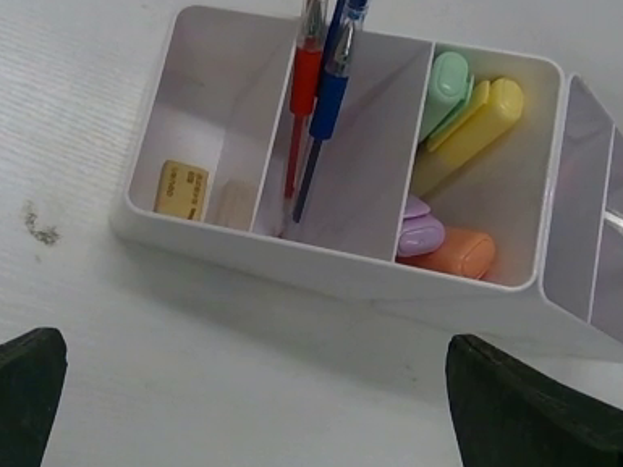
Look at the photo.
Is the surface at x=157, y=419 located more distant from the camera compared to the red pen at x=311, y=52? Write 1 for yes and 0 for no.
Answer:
1
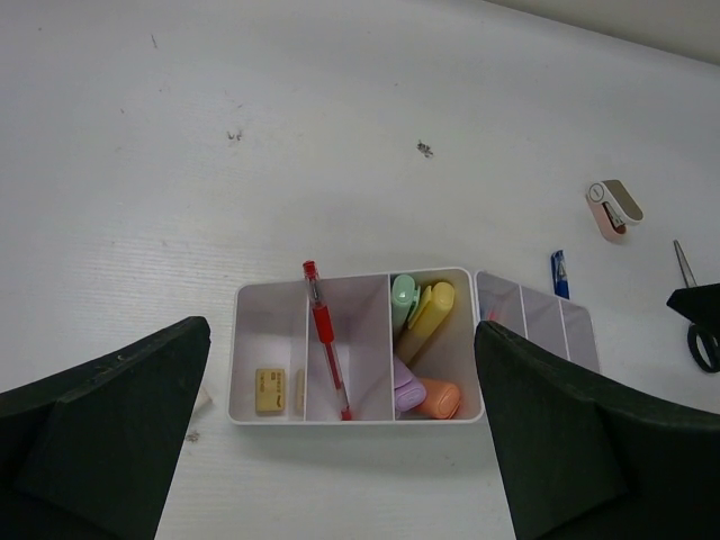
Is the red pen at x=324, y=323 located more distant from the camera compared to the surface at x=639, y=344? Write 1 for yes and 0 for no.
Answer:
0
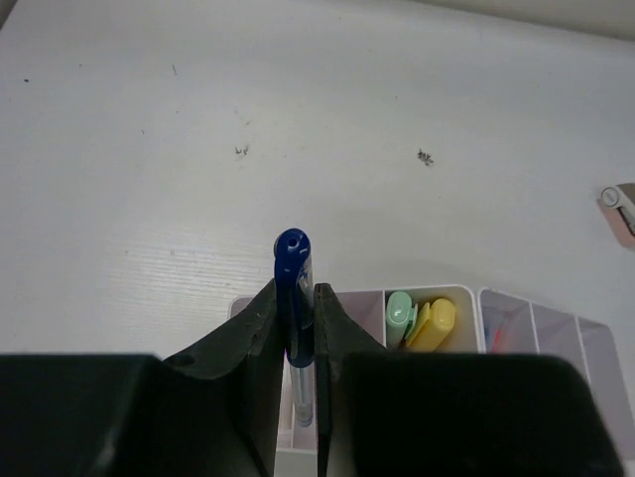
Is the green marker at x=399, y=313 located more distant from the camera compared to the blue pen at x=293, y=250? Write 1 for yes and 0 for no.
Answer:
1
